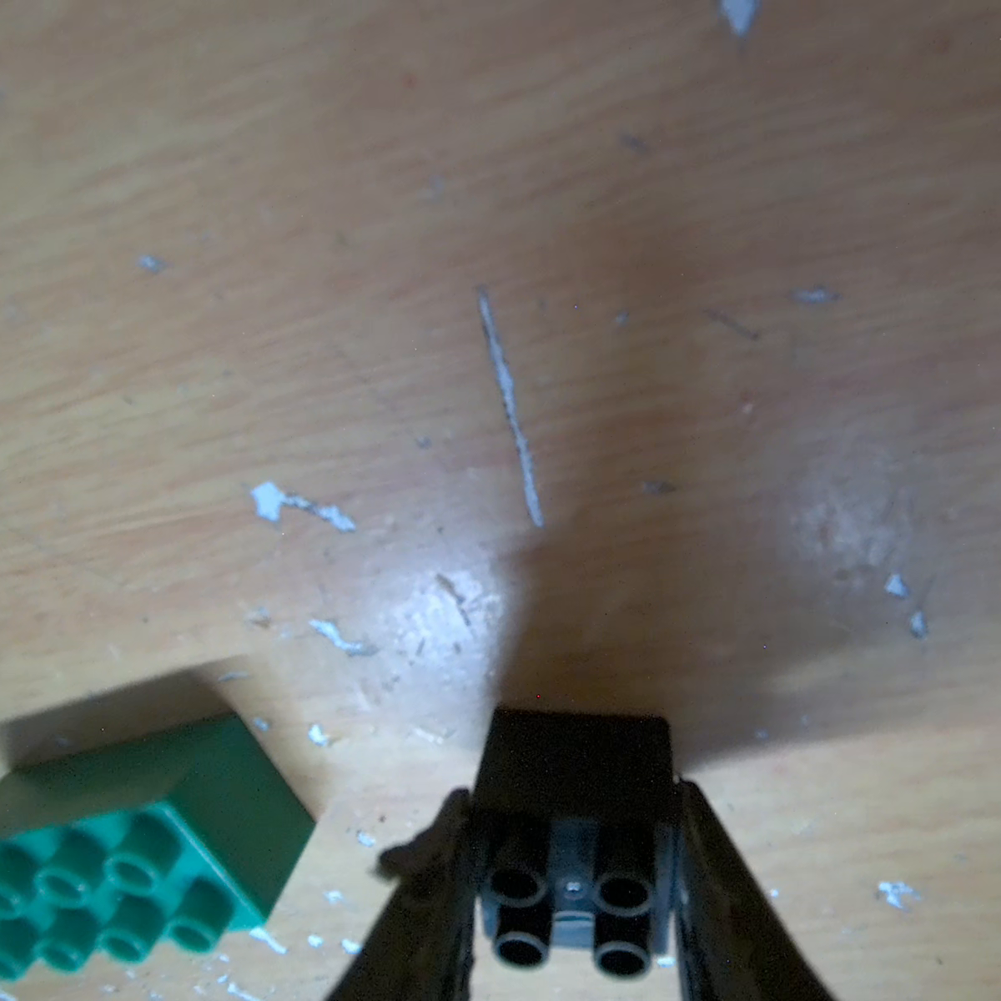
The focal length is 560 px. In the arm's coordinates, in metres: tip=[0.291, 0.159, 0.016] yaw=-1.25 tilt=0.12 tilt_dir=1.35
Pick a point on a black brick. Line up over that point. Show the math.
Black brick: pixel (572, 762)
Where the gripper would land: (567, 767)
Error right in the picture ≈ 0.002 m
Error up in the picture ≈ 0.012 m
Picture right, in the arm's axes = (cos(yaw), sin(yaw)) = (cos(-1.25), sin(-1.25)) = (0.315, -0.949)
Picture up, in the arm's axes = (-sin(yaw), cos(yaw)) = (0.949, 0.315)
Move = error right × picture right + error up × picture up = 0.002 × (0.315, -0.949) + 0.012 × (0.949, 0.315) = (0.012, 0.002) m
Target = tip + move = (0.291, 0.159) + (0.012, 0.002) = (0.303, 0.161) m
Length of the move = √(0.012² + 0.002²) = 0.012 m
Lined up before the move (within 0.02 m)? 0.012 < 0.02, so yes
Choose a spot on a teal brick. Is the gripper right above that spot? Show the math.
Teal brick: pixel (130, 832)
Where the gripper would land: (567, 767)
Error right in the picture ≈ -0.071 m
Error up in the picture ≈ -0.001 m
Picture right, in the arm's axes = (cos(yaw), sin(yaw)) = (cos(-1.25), sin(-1.25)) = (0.315, -0.949)
Picture up, in the arm's axes = (-sin(yaw), cos(yaw)) = (0.949, 0.315)
Move = error right × picture right + error up × picture up = -0.071 × (0.315, -0.949) + (-0.001) × (0.949, 0.315) = (-0.023, 0.067) m
Target = tip + move = (0.291, 0.159) + (-0.023, 0.067) = (0.268, 0.226) m
Length of the move = √((-0.023)² + 0.067²) = 0.071 m
Lined up (within 0.02 m)? 0.071 ≥ 0.02, so no
